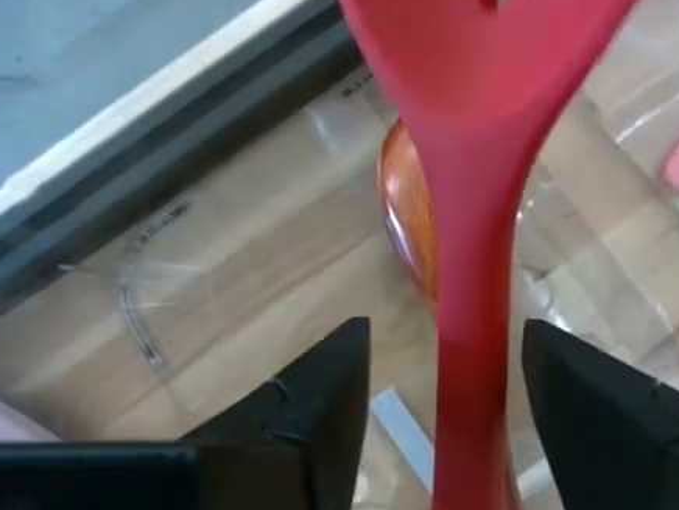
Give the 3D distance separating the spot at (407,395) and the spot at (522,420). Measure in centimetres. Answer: 3.8 cm.
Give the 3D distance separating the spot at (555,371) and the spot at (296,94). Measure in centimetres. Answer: 13.0 cm.
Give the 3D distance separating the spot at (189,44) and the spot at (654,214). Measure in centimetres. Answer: 17.4 cm.
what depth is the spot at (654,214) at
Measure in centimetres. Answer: 15.3 cm.
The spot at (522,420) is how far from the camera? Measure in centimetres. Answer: 15.5 cm.
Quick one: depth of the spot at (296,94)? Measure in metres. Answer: 0.176 m.
